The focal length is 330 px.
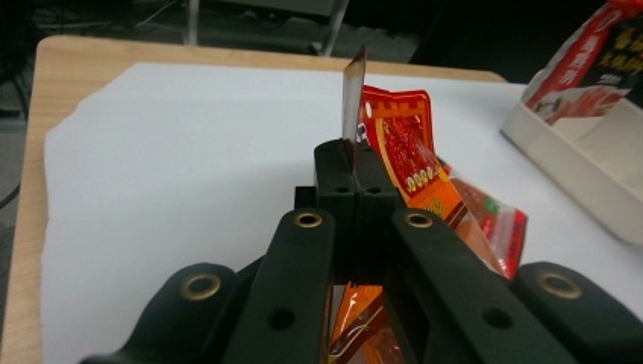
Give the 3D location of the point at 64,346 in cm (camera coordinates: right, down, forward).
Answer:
(-12.4, 7.9, 15.8)

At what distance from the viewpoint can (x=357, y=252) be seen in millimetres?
90

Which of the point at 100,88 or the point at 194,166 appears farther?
the point at 100,88

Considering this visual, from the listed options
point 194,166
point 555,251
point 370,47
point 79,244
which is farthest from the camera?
point 370,47

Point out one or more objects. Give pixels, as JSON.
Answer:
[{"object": "big orange snack packet", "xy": [407, 149]}]

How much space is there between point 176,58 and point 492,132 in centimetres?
43.0

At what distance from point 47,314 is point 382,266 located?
0.178m

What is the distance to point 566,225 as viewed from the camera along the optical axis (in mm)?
369

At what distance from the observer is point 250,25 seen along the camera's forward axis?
1.992m

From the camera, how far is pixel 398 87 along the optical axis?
1.569 ft

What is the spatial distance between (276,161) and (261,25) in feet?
6.621

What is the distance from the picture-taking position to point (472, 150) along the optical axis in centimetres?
41.8

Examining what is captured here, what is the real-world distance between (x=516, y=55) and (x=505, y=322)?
4.872ft

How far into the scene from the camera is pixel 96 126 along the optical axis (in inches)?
10.05

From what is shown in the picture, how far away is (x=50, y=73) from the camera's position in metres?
0.305

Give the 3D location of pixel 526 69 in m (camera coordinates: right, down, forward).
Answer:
(0.764, -0.421, 1.214)

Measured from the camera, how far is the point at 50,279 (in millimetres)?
175

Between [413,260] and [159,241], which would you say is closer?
[413,260]
